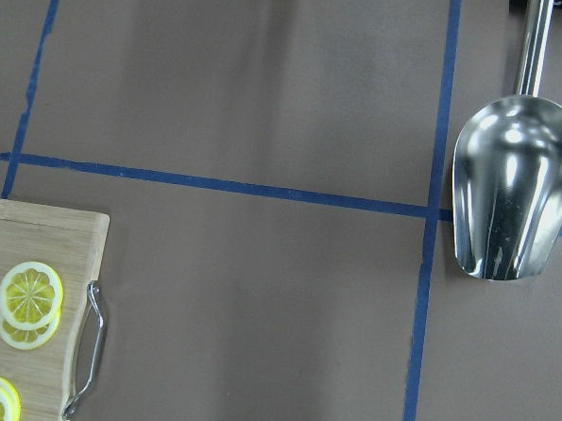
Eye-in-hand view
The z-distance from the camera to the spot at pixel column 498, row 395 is 35.5 centimeters.
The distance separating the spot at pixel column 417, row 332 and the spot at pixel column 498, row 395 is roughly 8.0 centimeters.
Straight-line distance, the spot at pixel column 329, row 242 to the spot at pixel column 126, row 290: 19.1 centimeters.
